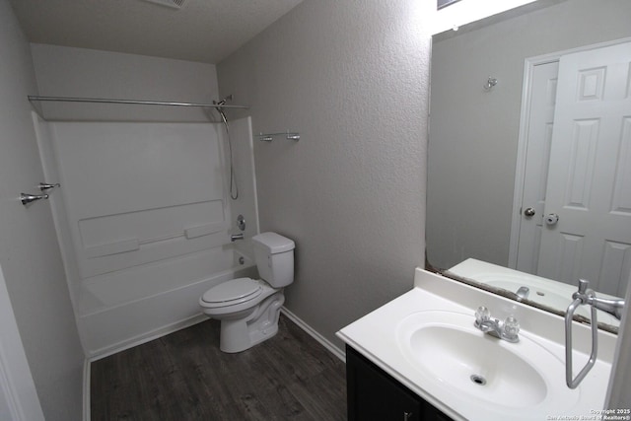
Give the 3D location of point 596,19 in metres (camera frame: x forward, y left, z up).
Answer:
(0.88, -0.84, 0.57)

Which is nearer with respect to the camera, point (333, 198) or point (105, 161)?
point (333, 198)

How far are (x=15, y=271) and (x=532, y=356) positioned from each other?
1710mm

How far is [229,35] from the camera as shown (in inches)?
89.6

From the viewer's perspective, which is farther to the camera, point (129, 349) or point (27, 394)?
point (129, 349)

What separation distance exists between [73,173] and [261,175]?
1604 millimetres

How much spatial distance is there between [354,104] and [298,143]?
584 mm

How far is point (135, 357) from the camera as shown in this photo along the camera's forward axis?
218 cm

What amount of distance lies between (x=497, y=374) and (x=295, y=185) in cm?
159

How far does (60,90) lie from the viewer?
7.92ft

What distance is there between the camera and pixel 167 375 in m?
1.99

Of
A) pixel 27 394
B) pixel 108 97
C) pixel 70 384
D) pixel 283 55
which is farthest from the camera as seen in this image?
pixel 108 97

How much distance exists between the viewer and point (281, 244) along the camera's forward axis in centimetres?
224

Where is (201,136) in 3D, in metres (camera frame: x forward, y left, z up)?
(3.12, 1.20, 0.78)

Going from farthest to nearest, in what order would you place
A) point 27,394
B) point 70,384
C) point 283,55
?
point 283,55 → point 70,384 → point 27,394

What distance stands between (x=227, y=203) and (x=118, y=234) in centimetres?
106

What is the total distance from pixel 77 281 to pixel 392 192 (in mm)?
2655

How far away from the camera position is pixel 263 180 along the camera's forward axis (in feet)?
8.49

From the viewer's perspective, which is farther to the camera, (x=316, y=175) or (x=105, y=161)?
(x=105, y=161)

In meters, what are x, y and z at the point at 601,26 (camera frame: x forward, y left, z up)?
(0.87, -0.84, 0.54)

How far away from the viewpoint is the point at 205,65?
300 centimetres

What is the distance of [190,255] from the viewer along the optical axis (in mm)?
3213

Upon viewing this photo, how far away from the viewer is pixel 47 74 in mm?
2350
